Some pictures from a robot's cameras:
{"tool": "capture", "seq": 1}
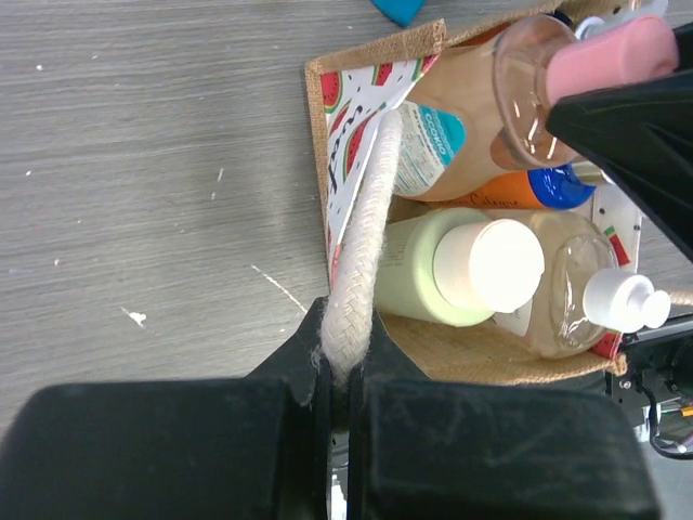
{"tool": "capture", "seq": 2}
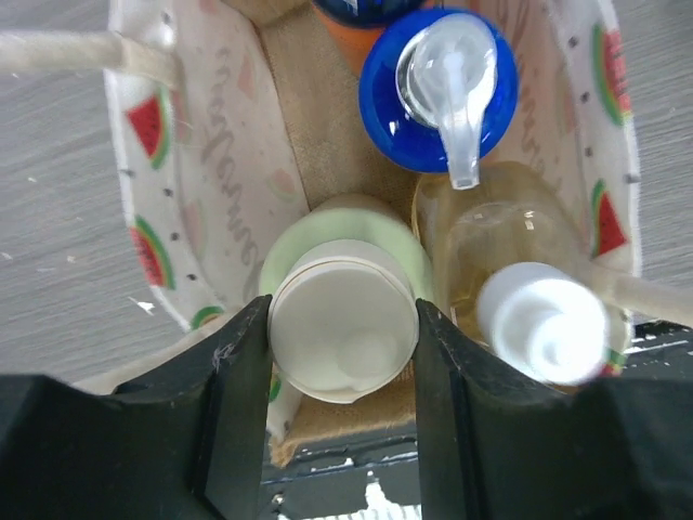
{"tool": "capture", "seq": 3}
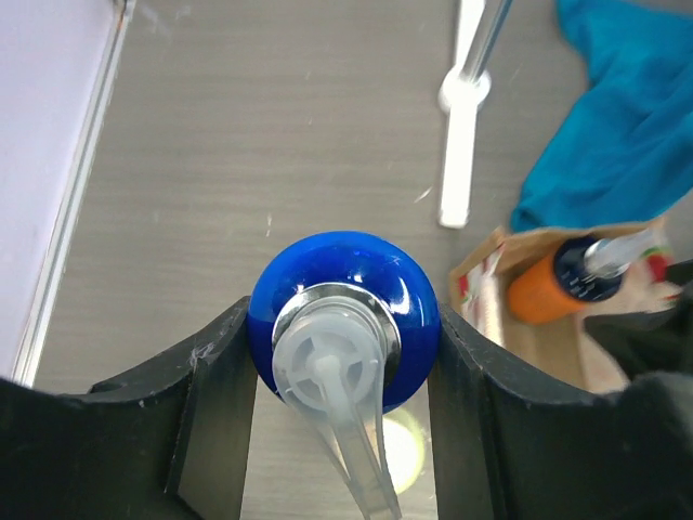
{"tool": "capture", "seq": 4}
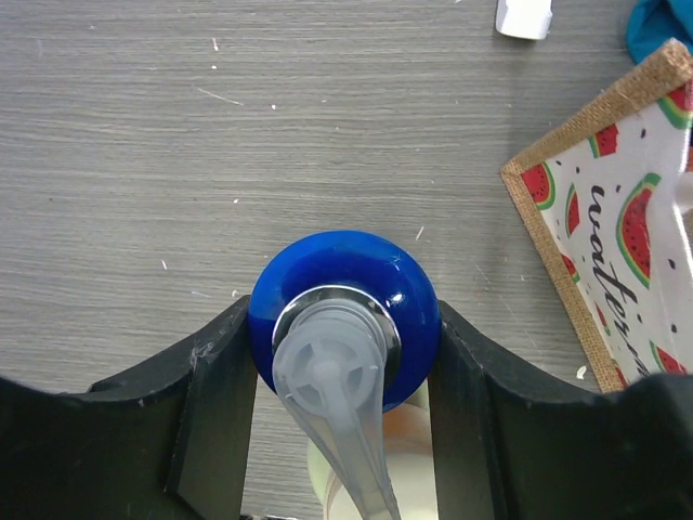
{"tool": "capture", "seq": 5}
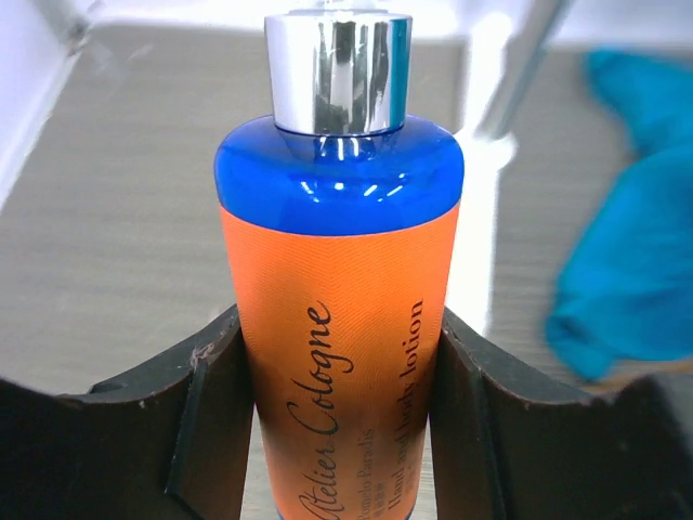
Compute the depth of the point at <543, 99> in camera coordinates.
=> Estimated at 45.9 cm.
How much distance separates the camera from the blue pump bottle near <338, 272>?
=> It's about 8.1 cm away.
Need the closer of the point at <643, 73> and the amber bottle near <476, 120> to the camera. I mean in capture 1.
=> Closer: the point at <643, 73>
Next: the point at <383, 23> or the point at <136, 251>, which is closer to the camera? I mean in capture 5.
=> The point at <383, 23> is closer to the camera.
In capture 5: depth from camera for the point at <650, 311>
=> I'd estimate 34.3 cm.
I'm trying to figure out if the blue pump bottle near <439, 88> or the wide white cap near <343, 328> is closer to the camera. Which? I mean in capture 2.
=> The nearer one is the blue pump bottle.
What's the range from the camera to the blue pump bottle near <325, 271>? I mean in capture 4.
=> The blue pump bottle near <325, 271> sits about 11.9 cm away.
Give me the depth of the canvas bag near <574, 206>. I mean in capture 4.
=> Maybe 21.1 cm.
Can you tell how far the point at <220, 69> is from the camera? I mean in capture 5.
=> The point at <220, 69> sits about 49.7 cm away.
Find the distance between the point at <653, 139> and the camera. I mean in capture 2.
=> About 25.9 cm.
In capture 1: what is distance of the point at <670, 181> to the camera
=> It's 14.0 cm away.
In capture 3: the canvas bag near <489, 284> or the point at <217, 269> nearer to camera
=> The canvas bag near <489, 284>.
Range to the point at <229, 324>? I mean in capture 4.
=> 11.6 cm, roughly.
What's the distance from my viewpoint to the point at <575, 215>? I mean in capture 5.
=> I'd estimate 39.9 cm.
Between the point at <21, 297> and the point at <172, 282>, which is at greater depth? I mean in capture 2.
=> It would be the point at <21, 297>.
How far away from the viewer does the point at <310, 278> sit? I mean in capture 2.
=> Approximately 12.4 cm.
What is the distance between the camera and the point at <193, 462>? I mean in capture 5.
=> About 7.9 cm from the camera.
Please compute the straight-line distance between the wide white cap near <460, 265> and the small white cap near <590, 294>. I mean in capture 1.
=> Estimated: 7.5 cm.
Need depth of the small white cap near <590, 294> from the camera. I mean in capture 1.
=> I'd say 22.2 cm.
